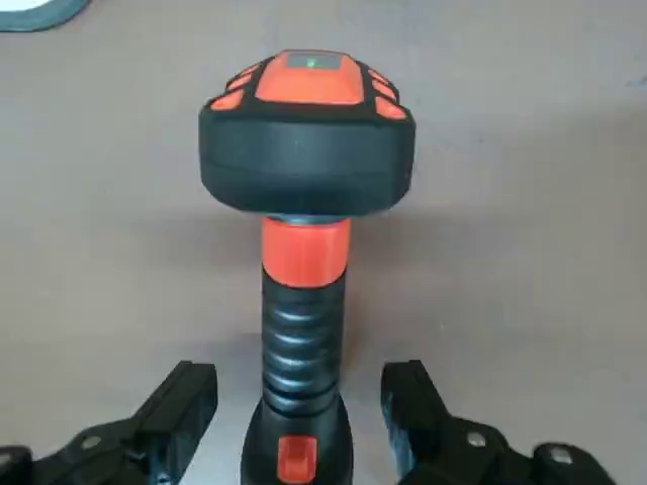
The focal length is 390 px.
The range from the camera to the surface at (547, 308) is 20.9 centimetres.
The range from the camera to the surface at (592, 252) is 20.4 centimetres.
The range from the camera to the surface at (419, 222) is 20.2 centimetres.
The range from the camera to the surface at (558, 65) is 18.8 centimetres.
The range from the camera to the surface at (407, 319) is 21.1 centimetres.
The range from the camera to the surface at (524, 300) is 20.9 centimetres.
